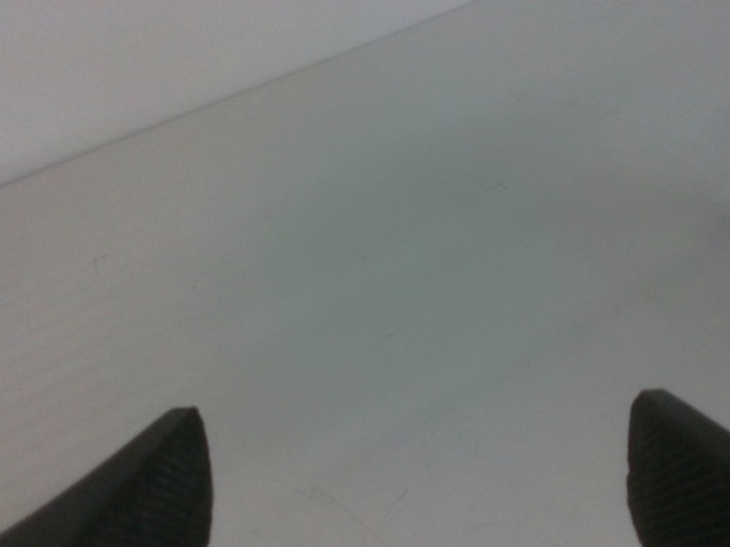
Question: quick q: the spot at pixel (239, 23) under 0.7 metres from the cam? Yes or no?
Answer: Yes

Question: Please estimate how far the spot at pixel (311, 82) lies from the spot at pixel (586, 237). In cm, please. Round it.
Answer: 28 centimetres

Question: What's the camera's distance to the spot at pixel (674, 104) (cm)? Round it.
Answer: 52 centimetres

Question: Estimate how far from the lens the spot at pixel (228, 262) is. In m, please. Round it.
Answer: 0.47 metres

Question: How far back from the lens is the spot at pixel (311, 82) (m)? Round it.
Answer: 0.59 metres

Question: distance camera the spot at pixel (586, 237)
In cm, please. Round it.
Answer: 44 centimetres

